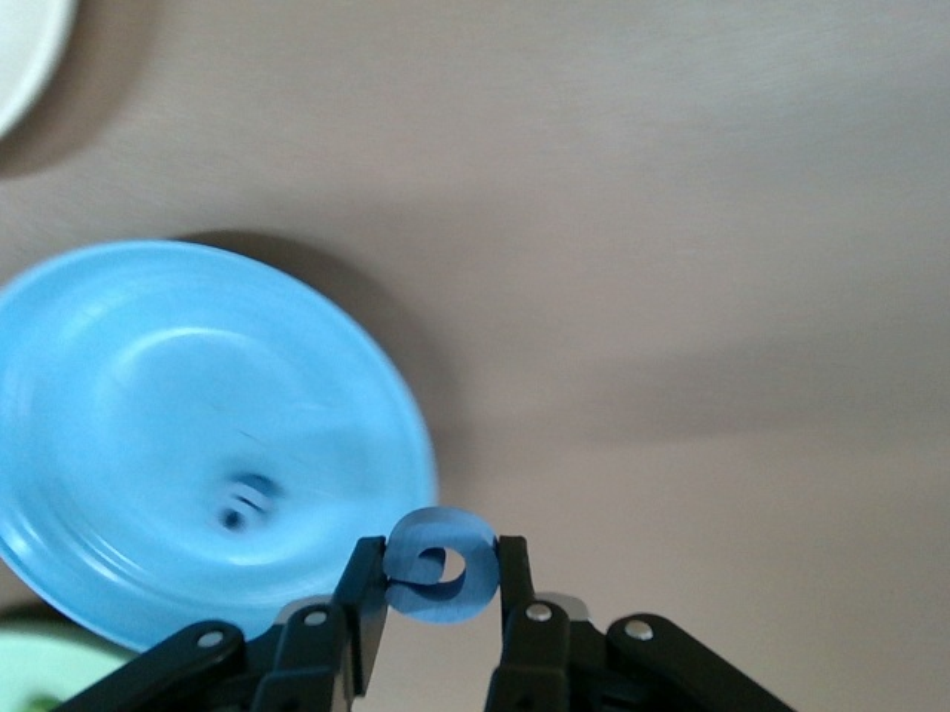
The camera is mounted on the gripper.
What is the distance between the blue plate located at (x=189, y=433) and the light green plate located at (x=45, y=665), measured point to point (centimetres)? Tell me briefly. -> Straight line: 15.8cm.
